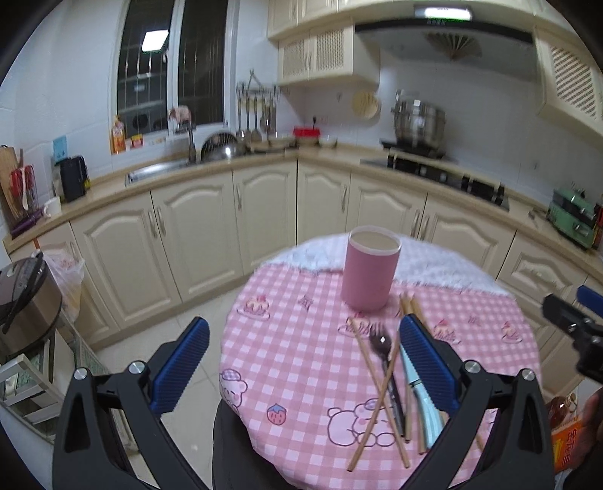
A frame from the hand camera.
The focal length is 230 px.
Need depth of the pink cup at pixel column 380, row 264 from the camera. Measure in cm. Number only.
29.7
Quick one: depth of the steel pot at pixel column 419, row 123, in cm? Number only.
89.9
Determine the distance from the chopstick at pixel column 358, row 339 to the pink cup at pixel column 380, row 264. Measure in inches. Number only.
4.2
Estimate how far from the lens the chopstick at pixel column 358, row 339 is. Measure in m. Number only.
0.300
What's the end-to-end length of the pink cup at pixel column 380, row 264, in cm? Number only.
13.2
